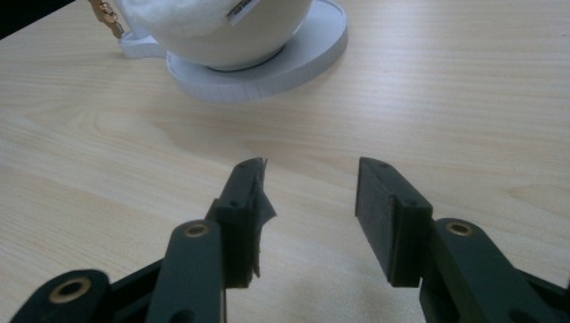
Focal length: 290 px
[request] From where this photo was taken, how far away is the point at [508, 116] in centimetres? No need to be exact. Write numbers in words.
[reply] Sixteen centimetres.
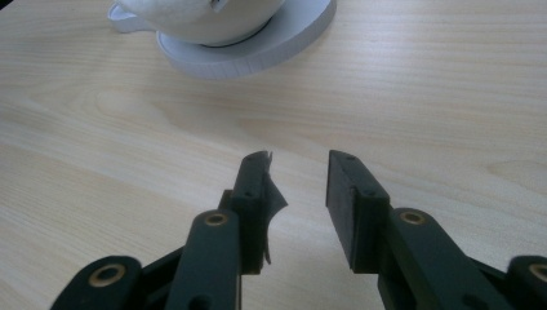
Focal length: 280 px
[request] From where this photo was taken, how far away is the point at [394, 277] in centimetres? No need to be exact. Write numbers in words.
[reply] Seven centimetres.
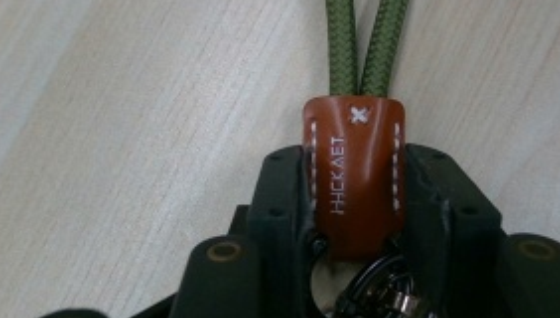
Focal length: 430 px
[request] From where this photo was taken, how far away is the point at [100, 249] in centimetres? No need to be exact. Write numbers in words.
[reply] Twelve centimetres.
